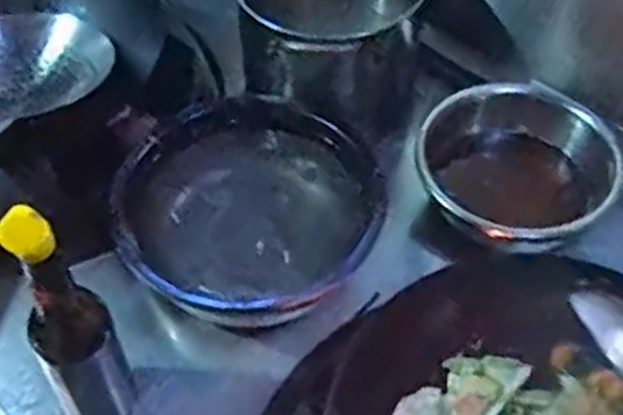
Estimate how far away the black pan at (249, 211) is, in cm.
91.8
